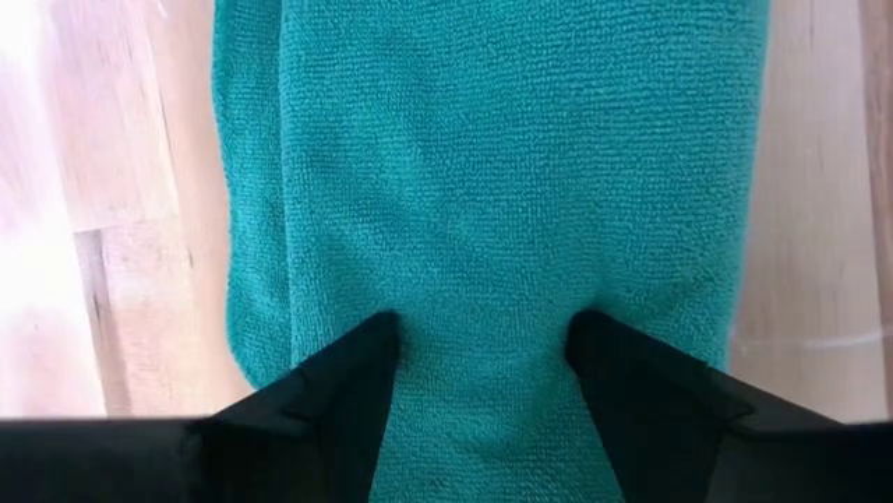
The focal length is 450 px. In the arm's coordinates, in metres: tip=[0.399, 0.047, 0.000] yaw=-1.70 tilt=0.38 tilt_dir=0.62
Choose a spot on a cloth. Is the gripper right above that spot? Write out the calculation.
Cloth: pixel (482, 377)
Spot straight below the gripper: (492, 335)
Gap right in the picture: about -0.002 m
Gap up in the picture: about -0.010 m
Picture right, in the arm's axes = (cos(yaw), sin(yaw)) = (cos(-1.70), sin(-1.70)) = (-0.129, -0.992)
Picture up, in the arm's axes = (-sin(yaw), cos(yaw)) = (0.992, -0.129)
Move = gap right * picture right + gap up * picture up = -0.002 * (-0.129, -0.992) + (-0.010) * (0.992, -0.129) = (-0.010, 0.003) m
New position = tip + move = (0.399, 0.047) + (-0.010, 0.003) = (0.389, 0.050) m
Distance to move = sqrt((-0.010)^2 + 0.003^2) = 0.010 m
Lined up (within 0.02 m)? 0.010 < 0.02, so yes
